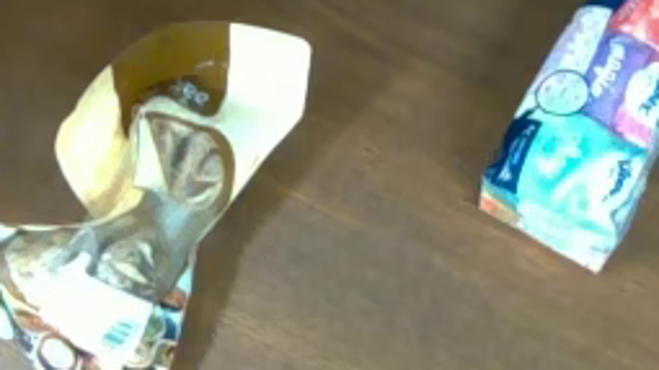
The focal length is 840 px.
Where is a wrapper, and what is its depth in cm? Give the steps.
Position in the image: (76, 288)
Edges: (11, 339), (271, 31)
Apparent size = sqrt((271 - 11)^2 + (339 - 31)^2) = 403 px
Real size: about 19.9 cm
Depth = focal length * real size / apparent size = 840 * 19.9 / 403 = 41.5 cm
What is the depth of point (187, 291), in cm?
43.9
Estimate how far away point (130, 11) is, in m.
0.517
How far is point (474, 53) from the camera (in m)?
0.494
